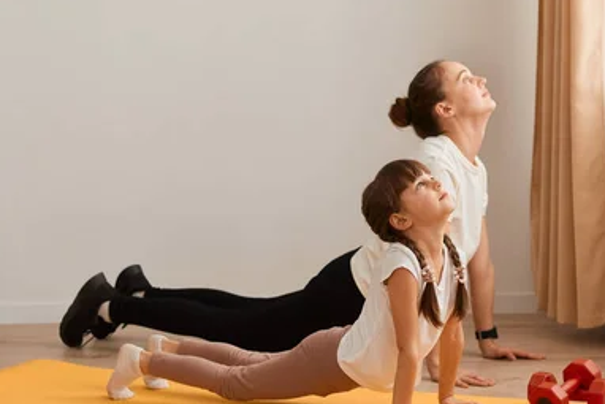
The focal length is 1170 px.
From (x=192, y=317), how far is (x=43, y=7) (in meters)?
1.22

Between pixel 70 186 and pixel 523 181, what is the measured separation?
4.96ft

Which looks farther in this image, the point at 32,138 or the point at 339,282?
the point at 32,138

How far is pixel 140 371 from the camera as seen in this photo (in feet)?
8.58

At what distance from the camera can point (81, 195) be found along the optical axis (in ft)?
12.5

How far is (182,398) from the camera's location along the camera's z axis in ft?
8.73

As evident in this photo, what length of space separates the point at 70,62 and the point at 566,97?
5.14 feet

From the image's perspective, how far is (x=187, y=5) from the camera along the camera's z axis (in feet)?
12.5

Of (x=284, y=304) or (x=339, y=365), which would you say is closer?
(x=339, y=365)

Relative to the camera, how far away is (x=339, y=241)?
3.89m

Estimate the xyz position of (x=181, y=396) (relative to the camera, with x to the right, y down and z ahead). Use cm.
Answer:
(-28, 45, 267)

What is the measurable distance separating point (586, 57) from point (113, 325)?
1.55m

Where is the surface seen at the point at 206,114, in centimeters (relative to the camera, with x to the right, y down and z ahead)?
(-32, -29, 383)

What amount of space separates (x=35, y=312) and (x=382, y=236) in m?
1.77

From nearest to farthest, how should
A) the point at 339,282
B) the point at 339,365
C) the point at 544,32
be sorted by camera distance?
the point at 339,365
the point at 339,282
the point at 544,32

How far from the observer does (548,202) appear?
3.58m

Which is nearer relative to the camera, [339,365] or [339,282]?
[339,365]

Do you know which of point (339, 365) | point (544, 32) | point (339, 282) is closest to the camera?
point (339, 365)

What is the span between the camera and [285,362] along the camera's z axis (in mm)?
2487

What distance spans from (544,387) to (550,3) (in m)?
1.55

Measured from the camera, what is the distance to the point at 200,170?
384 cm

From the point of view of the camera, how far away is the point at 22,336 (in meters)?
3.55

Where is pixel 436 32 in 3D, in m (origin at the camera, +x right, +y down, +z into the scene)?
(0.44, -0.56, 3.89)
